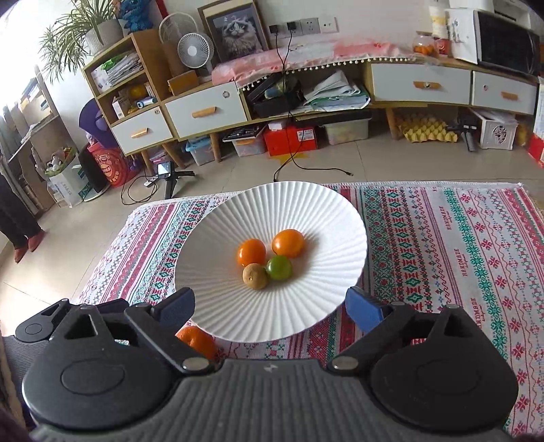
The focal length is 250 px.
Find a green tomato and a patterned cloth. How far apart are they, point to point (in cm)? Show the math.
Green tomato: at (278, 266), depth: about 25.6 cm
Patterned cloth: at (465, 244), depth: about 23.6 cm
Offset across the image: about 22.7 cm
Depth offset = 25.6 - 23.6 = 2.0 cm
Straight-line distance = sqrt(offset across the image^2 + depth offset^2) = sqrt(22.7^2 + 2.0^2) = 22.8 cm
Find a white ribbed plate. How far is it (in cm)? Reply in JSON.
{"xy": [233, 312], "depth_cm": 23.6}
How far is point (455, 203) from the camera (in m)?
0.280
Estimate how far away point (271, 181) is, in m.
1.014
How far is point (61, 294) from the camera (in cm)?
88.4
